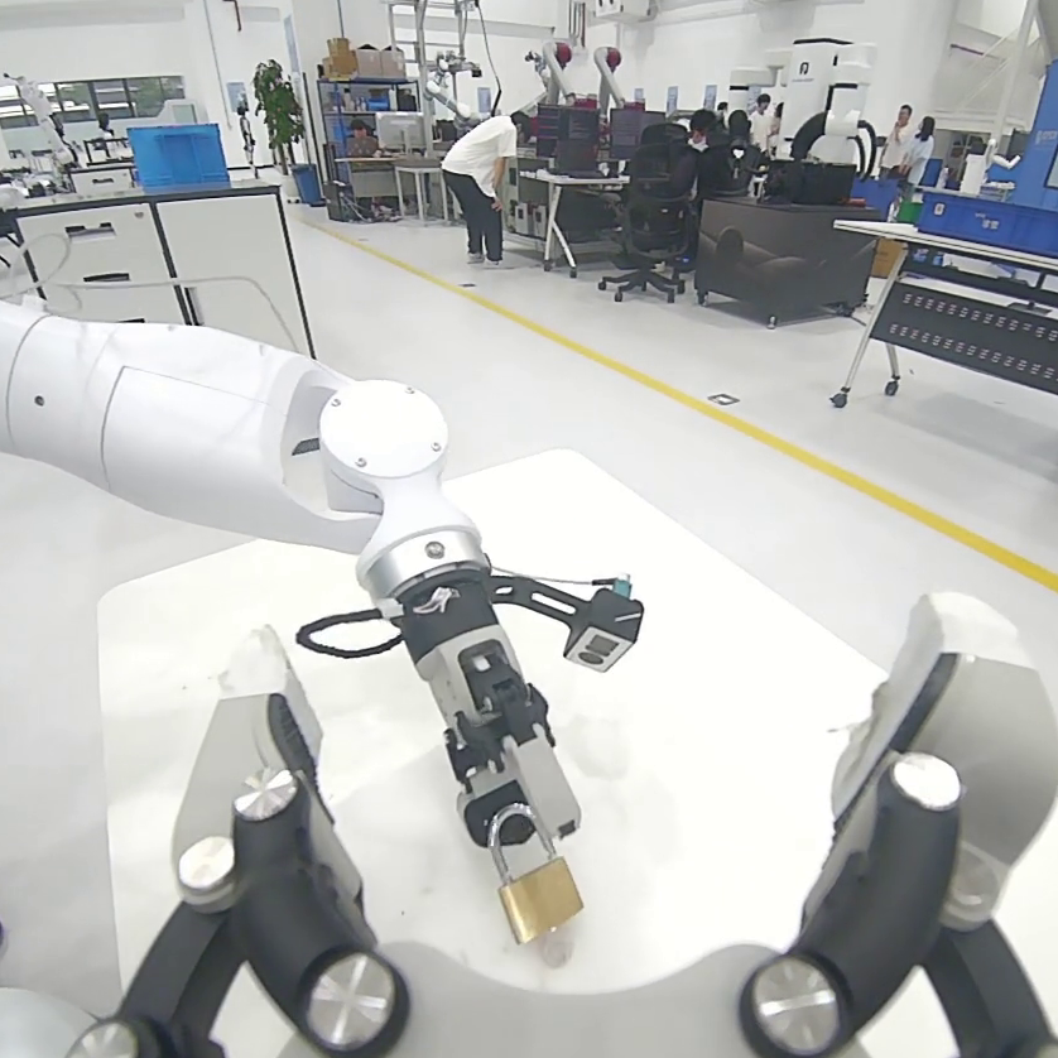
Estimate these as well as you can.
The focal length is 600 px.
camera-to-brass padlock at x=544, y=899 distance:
322 mm
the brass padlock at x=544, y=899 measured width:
35 mm
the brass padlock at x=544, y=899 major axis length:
70 mm
